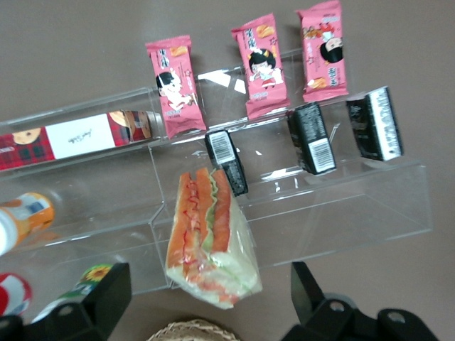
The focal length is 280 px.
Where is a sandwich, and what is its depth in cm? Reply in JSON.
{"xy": [207, 238], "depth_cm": 19.3}
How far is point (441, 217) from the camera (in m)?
0.439
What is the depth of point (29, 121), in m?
0.419
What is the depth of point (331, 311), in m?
0.094
